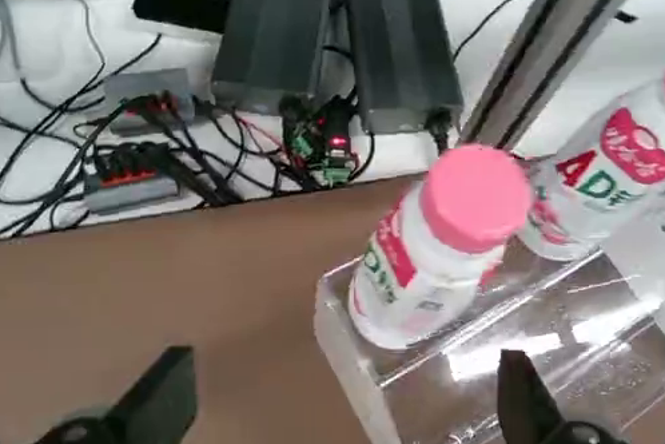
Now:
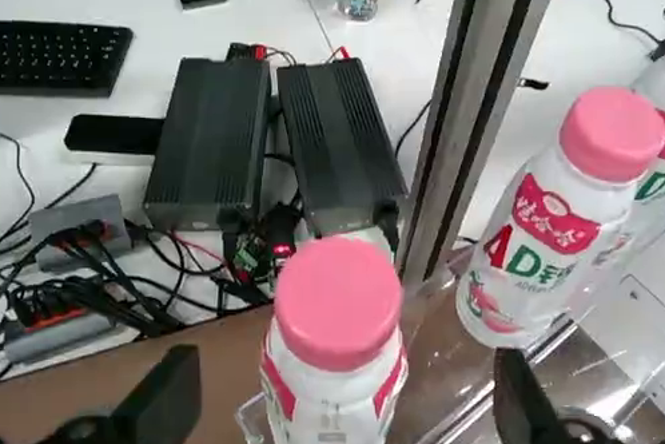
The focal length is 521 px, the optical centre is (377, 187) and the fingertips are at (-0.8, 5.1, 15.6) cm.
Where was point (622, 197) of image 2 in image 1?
out of view
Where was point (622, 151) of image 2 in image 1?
out of view
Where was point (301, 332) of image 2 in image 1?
[449, 217]
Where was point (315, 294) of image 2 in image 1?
[462, 189]
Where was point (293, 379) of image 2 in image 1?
[418, 253]
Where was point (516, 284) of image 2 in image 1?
[583, 203]
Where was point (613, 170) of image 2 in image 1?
out of view
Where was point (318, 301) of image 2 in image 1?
[464, 195]
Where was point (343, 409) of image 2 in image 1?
[454, 284]
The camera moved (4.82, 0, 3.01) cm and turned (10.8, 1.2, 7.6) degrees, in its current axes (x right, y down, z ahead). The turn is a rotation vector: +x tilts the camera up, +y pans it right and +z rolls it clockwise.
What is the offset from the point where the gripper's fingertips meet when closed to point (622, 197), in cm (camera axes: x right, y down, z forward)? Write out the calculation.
Same point in image 1: out of view, so can't triangulate
Depth by eye ≈ 22.7 cm
Right of the camera = (x - centre x) · depth / focal length = (622 - 377) · 22.7 / 521 = 10.7 cm
Down from the camera = (y - centre y) · depth / focal length = (197 - 187) · 22.7 / 521 = 0.4 cm
Offset = (right, down, depth) - fingertips = (10.7, 0.4, 22.7) - (-0.8, 5.1, 15.6) = (11.5, -4.7, 7.1) cm
Would closing now pinch that exact spot? no
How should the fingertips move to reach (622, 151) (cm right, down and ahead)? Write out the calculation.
Same point in image 1: out of view, so can't triangulate
Depth by eye ≈ 20.4 cm
Right of the camera = (x - centre x) · depth / focal length = (622 - 377) · 20.4 / 521 = 9.6 cm
Down from the camera = (y - centre y) · depth / focal length = (151 - 187) · 20.4 / 521 = -1.4 cm
Offset = (right, down, depth) - fingertips = (9.6, -1.4, 20.4) - (-0.8, 5.1, 15.6) = (10.4, -6.5, 4.8) cm
Would closing now pinch that exact spot? no
